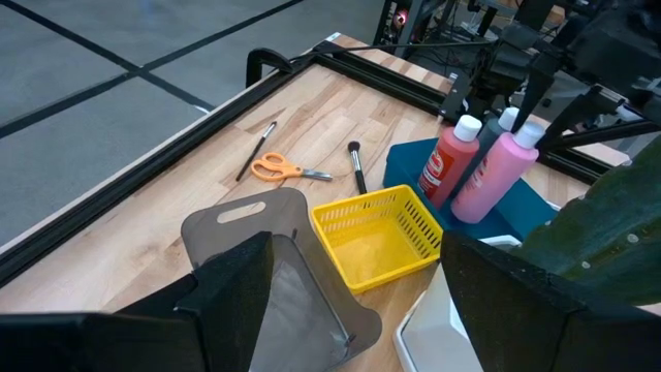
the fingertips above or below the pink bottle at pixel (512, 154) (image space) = below
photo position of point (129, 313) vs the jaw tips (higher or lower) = lower
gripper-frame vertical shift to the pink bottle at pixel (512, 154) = down: 4.0 centimeters
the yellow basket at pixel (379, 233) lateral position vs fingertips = right: 5.5 centimeters
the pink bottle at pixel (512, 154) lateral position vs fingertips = right: 20.2 centimeters
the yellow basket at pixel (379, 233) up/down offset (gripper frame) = down: 16.5 centimeters
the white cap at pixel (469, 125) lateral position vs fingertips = right: 15.5 centimeters
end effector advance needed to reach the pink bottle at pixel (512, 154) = 28.8 centimeters
